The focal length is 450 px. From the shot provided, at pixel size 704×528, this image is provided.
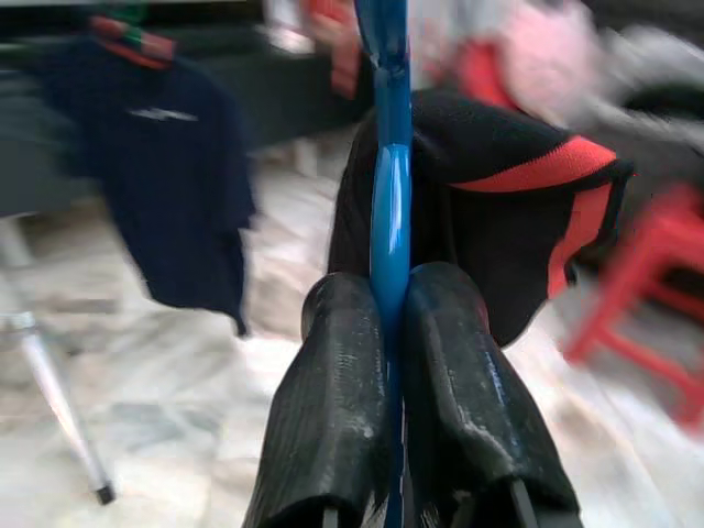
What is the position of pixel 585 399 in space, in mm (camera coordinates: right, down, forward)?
(559, 330, 1070)

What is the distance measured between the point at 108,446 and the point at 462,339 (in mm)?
1046

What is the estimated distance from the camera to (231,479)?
2.827ft

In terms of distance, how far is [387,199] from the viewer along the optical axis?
0.10 m

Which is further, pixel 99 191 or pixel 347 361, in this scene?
pixel 99 191

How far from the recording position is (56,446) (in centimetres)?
88.9

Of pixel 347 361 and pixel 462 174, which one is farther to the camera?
pixel 462 174

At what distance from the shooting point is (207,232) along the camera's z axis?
0.85 meters

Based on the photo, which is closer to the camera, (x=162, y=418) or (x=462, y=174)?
(x=462, y=174)

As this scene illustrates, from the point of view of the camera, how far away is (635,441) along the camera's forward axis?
0.99 metres

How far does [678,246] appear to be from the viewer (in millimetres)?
913

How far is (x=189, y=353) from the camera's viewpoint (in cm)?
109.9

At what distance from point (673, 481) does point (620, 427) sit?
0.13 m

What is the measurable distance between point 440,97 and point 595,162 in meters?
0.05

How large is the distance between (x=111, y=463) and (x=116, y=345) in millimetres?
329

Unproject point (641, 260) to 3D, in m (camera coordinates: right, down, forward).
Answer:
(0.638, -0.010, 0.979)

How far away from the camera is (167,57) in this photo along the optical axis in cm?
69.1

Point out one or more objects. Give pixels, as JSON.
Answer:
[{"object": "blue hanger", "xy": [388, 210]}]
